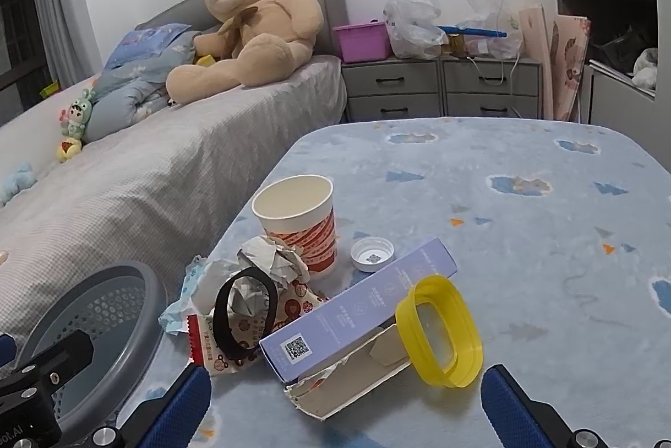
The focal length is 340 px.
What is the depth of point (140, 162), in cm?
56.8
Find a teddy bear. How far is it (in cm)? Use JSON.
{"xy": [265, 38], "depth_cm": 89.7}
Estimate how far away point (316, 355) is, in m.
0.206
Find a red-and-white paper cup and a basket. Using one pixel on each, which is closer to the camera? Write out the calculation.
Red-and-white paper cup: at (289, 222), depth ≈ 25.8 cm
Basket: at (118, 304), depth ≈ 40.8 cm
Depths: 25.8 < 40.8
Answer: red-and-white paper cup
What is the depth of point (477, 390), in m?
0.204
